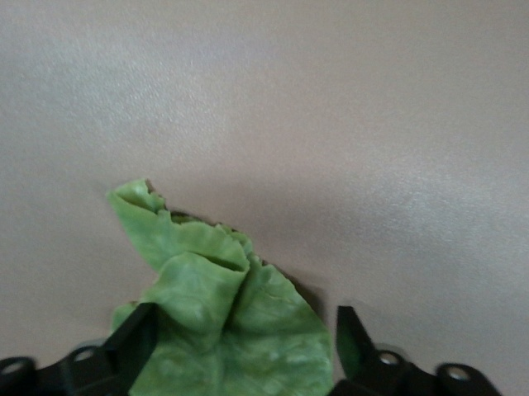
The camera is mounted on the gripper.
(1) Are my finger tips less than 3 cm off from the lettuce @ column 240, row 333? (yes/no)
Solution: Yes
